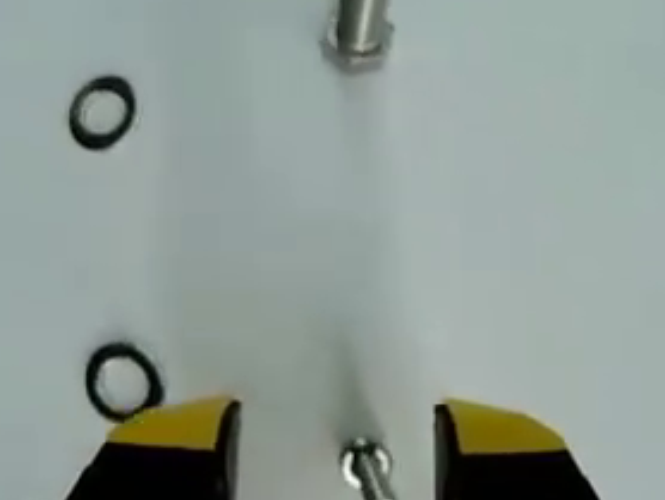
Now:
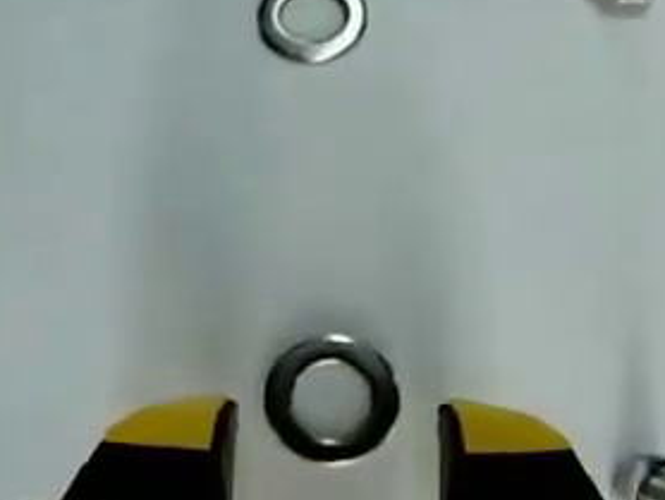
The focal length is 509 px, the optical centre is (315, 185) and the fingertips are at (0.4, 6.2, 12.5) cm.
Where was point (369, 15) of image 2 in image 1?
[144, 105]
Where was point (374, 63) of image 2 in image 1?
[147, 144]
